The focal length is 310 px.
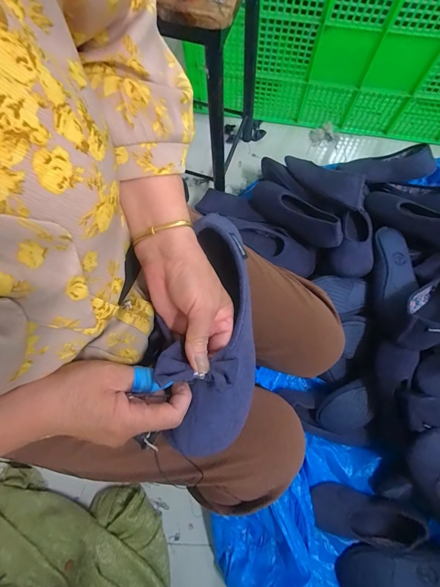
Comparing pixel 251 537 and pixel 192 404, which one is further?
pixel 251 537

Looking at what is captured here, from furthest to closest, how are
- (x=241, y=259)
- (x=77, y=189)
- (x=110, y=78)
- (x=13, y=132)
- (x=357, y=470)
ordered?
(x=357, y=470), (x=241, y=259), (x=110, y=78), (x=77, y=189), (x=13, y=132)

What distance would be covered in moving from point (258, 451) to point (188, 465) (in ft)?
0.246

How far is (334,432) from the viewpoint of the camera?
706mm

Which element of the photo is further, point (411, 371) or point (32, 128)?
point (411, 371)

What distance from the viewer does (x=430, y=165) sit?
845mm

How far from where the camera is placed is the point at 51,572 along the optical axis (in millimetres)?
682

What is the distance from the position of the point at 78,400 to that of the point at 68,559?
74.0 cm

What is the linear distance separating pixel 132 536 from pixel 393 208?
977mm

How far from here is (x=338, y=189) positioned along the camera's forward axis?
0.718 metres

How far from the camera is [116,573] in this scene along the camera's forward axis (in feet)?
2.155

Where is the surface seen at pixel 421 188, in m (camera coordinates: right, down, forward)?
(0.559, -0.292, 0.845)

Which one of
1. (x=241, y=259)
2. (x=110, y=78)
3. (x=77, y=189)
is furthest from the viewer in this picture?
(x=241, y=259)

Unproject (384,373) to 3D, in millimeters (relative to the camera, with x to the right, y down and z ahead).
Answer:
(367, 179, 681)

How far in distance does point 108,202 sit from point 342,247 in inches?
24.93

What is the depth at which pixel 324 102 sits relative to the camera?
917 mm

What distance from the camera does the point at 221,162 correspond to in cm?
77.0

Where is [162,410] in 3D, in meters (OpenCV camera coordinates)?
(-0.048, 0.096, 0.251)

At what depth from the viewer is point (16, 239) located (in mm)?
157

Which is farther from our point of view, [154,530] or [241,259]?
[154,530]

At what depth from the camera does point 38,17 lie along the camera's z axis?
15.3cm

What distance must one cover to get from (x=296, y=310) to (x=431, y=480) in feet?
1.781

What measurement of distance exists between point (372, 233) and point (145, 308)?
0.641 metres
